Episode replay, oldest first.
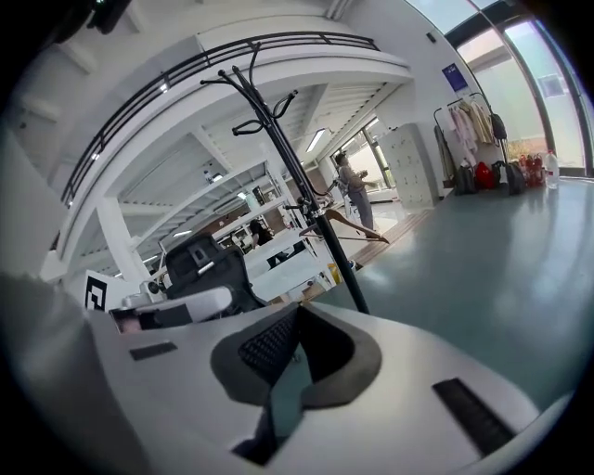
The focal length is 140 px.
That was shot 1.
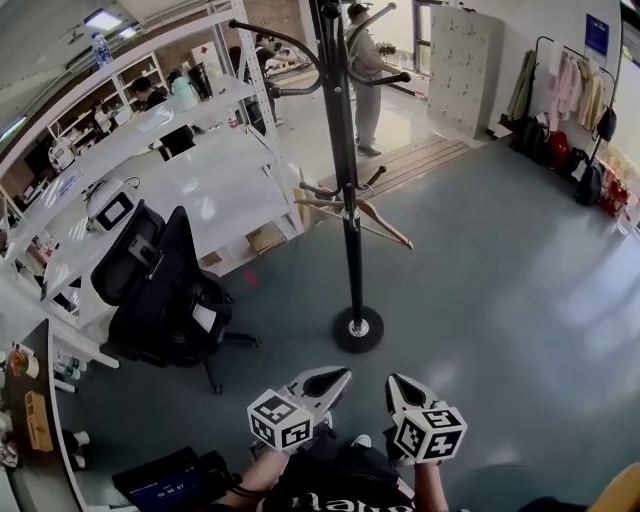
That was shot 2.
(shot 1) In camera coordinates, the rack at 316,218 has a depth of 0.5 m.
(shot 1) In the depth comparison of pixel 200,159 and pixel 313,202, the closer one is pixel 313,202.
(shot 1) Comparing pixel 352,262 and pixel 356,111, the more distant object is pixel 356,111.
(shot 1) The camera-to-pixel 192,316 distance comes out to 0.1 m.
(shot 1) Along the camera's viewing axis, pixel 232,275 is 0.8 m out.
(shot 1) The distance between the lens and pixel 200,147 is 1.9 m.
